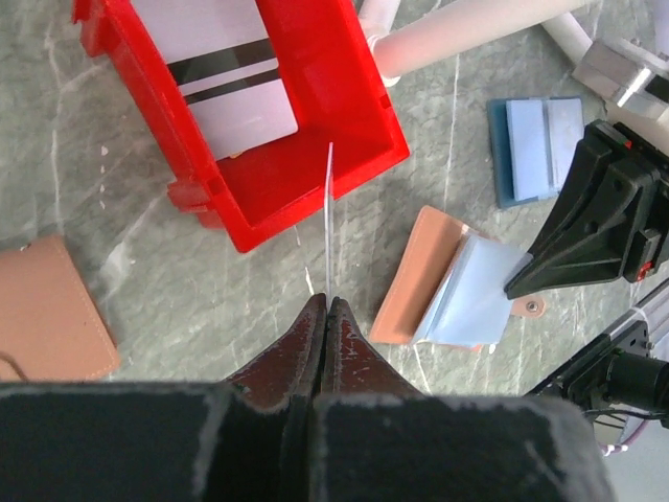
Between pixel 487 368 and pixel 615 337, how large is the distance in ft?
0.785

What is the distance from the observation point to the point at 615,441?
0.573 meters

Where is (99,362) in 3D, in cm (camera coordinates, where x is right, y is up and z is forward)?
(-12.2, -5.8, 23.8)

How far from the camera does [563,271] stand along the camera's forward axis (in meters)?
0.317

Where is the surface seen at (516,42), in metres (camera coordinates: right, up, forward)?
(0.179, 0.205, 0.435)

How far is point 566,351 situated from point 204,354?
41.6 centimetres

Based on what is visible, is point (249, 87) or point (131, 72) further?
point (249, 87)

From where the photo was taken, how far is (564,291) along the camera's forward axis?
50.0 centimetres

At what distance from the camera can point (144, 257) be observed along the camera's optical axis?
267 mm

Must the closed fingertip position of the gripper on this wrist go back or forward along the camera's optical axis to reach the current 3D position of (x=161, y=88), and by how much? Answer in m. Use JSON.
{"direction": "forward", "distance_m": 0.045}

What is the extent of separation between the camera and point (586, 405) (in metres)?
0.518

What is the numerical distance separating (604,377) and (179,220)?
1.707 feet

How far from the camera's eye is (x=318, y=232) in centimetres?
32.7

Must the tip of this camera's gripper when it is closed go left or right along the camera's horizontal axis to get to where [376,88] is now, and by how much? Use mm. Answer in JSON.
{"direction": "right", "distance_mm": 25}

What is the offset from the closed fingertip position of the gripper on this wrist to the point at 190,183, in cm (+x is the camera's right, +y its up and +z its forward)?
(-6.7, 5.0, 6.6)

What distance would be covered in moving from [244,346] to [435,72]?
0.891 feet

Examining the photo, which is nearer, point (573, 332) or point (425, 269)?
point (425, 269)

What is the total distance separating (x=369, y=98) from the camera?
0.254 metres

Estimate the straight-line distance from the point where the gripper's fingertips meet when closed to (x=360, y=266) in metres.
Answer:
0.200

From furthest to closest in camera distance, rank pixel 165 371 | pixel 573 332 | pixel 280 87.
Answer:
pixel 573 332 → pixel 280 87 → pixel 165 371

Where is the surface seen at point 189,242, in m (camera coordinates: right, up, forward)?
(-0.088, 0.005, 0.280)

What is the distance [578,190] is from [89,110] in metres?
0.297

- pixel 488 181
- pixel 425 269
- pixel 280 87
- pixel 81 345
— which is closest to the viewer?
pixel 81 345

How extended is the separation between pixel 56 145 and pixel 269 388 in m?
0.228

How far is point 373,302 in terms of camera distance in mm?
357

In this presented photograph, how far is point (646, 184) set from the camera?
24.7 centimetres
